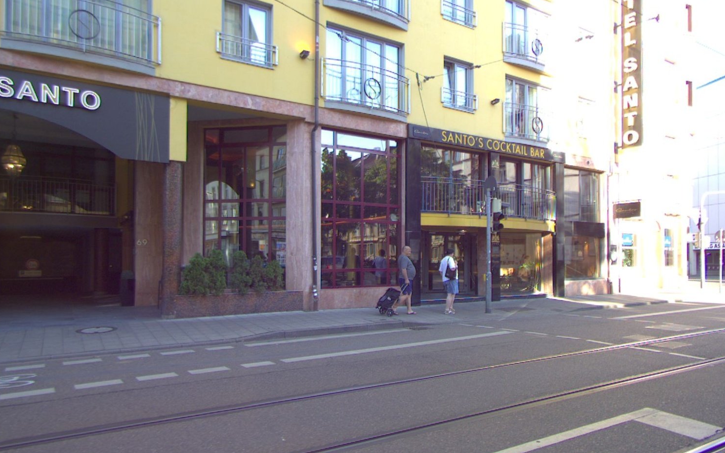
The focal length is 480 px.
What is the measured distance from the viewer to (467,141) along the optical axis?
1597 centimetres

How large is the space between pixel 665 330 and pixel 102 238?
54.8 feet

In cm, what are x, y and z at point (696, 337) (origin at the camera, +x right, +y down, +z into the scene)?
(621, 198, 894)

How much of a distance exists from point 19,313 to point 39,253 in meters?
19.4

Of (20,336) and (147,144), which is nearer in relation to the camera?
(20,336)

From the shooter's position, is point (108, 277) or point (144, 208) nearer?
point (144, 208)

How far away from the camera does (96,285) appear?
1639cm

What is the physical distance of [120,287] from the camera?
538 inches

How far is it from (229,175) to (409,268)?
9466 millimetres

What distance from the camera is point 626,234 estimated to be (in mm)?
21952

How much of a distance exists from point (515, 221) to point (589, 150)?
5.77 meters

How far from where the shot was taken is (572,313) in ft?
41.8

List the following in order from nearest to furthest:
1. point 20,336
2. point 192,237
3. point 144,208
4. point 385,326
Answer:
point 20,336 < point 385,326 < point 192,237 < point 144,208

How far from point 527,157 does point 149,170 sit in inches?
516

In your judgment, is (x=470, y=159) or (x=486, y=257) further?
(x=470, y=159)

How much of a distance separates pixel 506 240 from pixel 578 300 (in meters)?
7.51

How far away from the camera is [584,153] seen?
64.1 ft

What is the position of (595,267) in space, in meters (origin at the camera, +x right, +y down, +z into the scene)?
(9.74, 1.64, 20.15)

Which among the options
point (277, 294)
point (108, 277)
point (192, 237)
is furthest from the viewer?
point (108, 277)

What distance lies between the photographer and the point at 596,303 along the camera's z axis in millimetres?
15324

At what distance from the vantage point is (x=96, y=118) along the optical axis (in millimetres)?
10254

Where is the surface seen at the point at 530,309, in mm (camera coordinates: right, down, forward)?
(4865, 2312, 13913)

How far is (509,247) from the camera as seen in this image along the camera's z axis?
74.6ft
